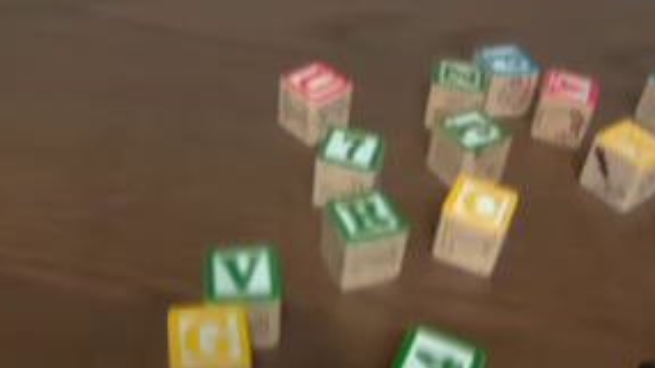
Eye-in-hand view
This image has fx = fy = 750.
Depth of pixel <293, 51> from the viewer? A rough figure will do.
496 mm
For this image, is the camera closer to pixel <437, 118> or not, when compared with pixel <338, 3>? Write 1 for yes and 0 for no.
1
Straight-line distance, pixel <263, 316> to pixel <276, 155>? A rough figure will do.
128 mm
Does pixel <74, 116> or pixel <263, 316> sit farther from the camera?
pixel <74, 116>
